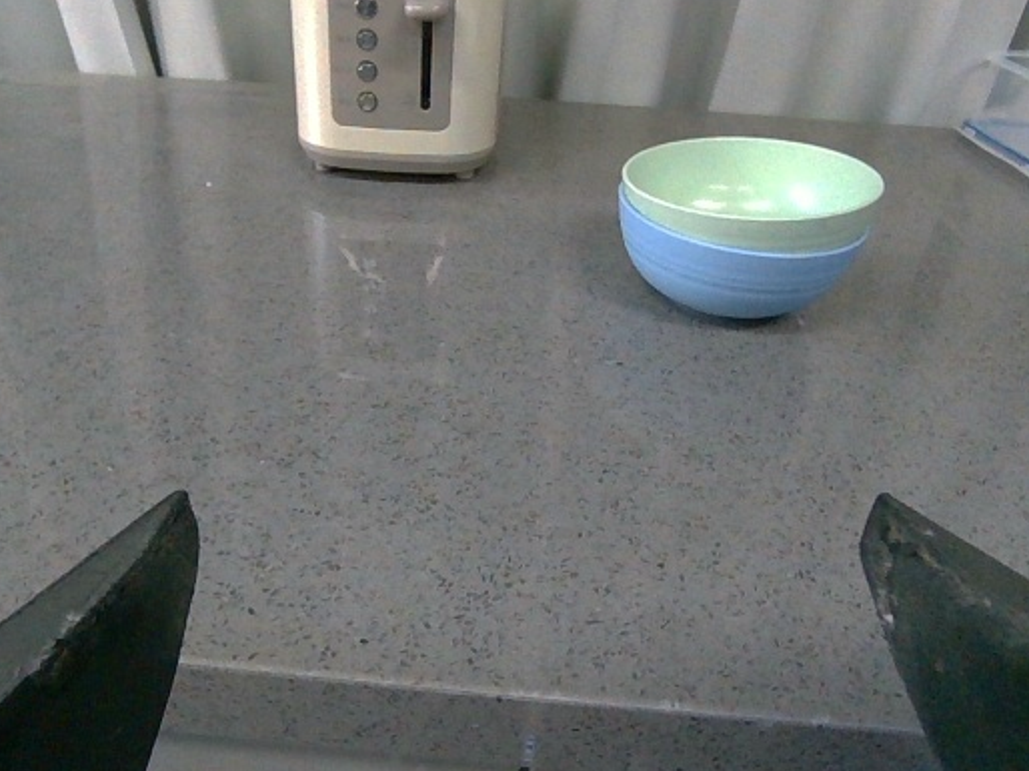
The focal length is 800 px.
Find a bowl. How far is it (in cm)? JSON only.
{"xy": [725, 191], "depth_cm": 47.6}
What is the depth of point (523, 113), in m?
0.79
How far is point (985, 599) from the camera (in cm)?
8.0
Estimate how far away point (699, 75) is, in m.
0.81
